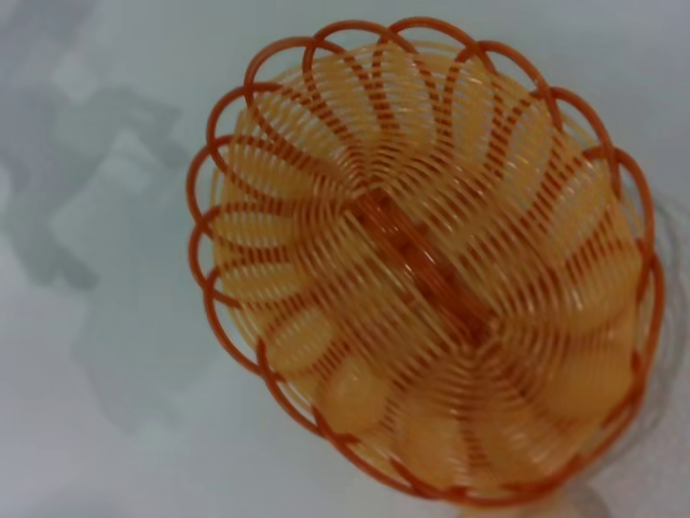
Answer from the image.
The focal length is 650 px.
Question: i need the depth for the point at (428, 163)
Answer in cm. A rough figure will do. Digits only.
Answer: 26

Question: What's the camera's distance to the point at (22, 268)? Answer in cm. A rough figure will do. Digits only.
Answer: 34

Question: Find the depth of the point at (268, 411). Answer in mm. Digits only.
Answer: 272

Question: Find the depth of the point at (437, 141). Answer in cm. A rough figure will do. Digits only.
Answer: 26

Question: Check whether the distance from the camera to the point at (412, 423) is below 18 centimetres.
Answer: no

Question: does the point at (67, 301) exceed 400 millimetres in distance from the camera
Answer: no

